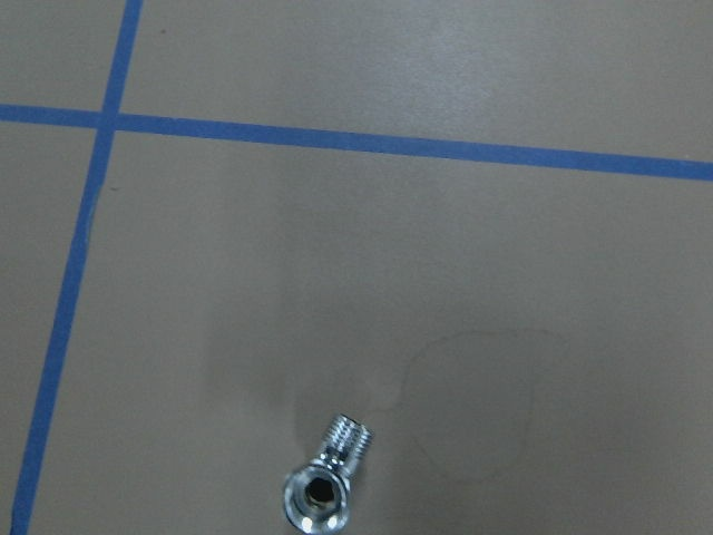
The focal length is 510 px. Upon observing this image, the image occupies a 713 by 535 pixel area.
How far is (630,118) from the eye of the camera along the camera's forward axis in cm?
27.1

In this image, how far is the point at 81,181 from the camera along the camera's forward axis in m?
0.28

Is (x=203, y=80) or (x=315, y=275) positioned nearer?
(x=315, y=275)

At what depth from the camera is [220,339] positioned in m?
0.26

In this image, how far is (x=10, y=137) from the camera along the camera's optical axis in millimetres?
282

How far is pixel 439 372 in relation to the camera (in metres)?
0.25

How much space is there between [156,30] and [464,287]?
8.79 inches

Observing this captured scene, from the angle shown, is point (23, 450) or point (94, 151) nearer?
point (23, 450)

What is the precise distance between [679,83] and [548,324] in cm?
15.1

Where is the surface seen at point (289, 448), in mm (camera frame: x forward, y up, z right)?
(246, -87, -32)

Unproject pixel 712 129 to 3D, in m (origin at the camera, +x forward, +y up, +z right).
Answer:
(0.268, 0.071, 0.187)

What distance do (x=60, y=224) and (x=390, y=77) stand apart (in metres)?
0.19

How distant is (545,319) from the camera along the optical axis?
253 mm

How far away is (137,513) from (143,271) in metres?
0.12

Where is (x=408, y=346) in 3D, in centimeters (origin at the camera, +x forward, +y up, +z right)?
(25.3, -4.0, 2.5)

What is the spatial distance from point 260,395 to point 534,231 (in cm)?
16.0

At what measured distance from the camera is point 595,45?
0.918 feet

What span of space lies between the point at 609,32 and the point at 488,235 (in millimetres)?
135

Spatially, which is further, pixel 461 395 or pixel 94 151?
pixel 94 151

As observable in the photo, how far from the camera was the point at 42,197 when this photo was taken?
0.900 ft

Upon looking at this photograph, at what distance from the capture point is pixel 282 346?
25.5 cm
